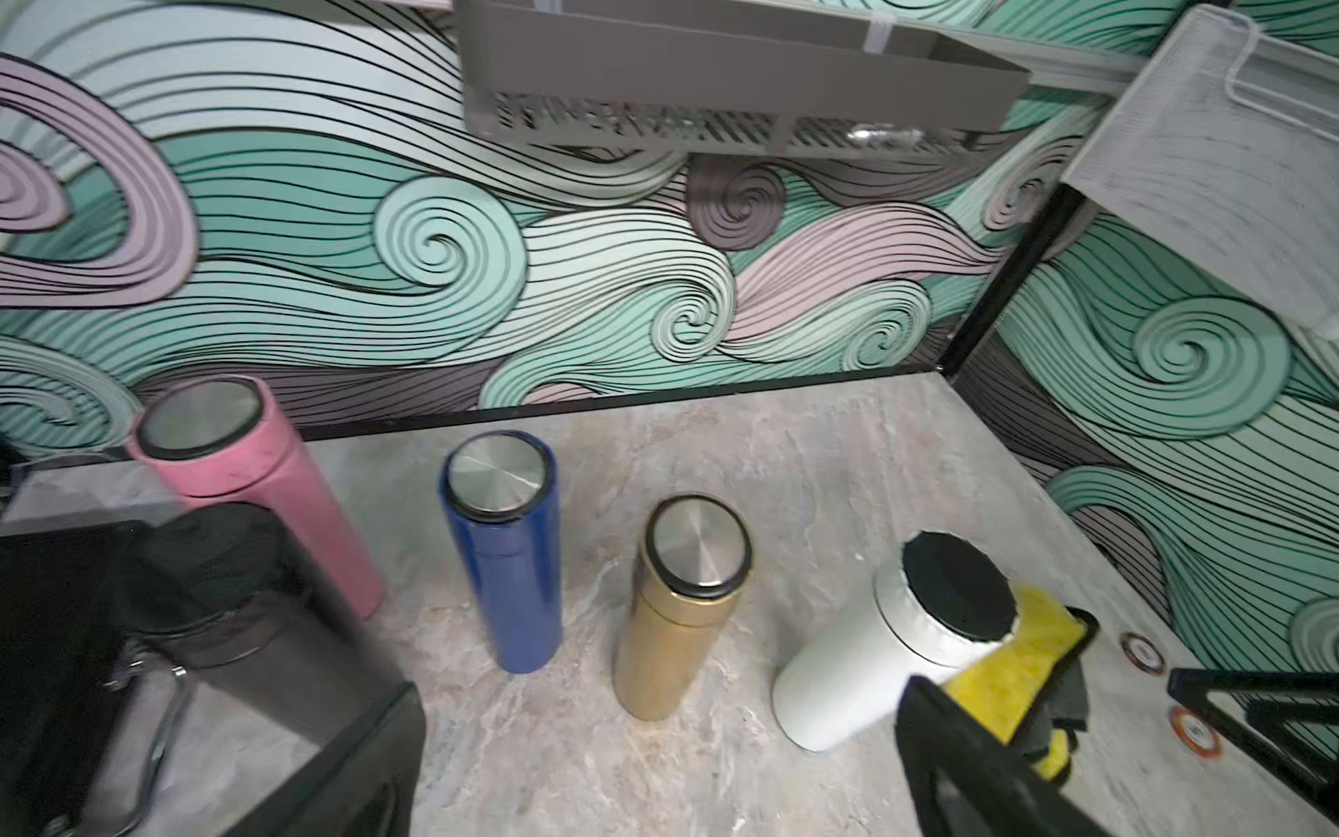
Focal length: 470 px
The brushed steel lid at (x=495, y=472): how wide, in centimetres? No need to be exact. ~5 cm
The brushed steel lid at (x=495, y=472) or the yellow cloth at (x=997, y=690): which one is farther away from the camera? the yellow cloth
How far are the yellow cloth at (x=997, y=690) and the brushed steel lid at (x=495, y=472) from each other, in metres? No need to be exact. ~0.45 m
